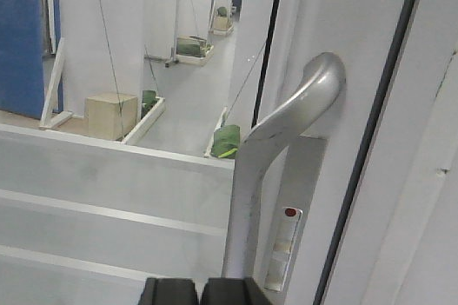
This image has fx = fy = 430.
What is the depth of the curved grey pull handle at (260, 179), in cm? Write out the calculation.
Actual span ≈ 16.1 cm
Endpoints: (225, 253), (322, 53)
Span in pixels = sqrt((322 - 225)^2 + (253 - 53)^2) = 222 px
Distance = focal length * actual span / span in pixels = 430 * 16.1 / 222 = 31.2 cm
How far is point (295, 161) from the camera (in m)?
0.332
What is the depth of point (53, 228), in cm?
38.7
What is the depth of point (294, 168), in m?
0.335
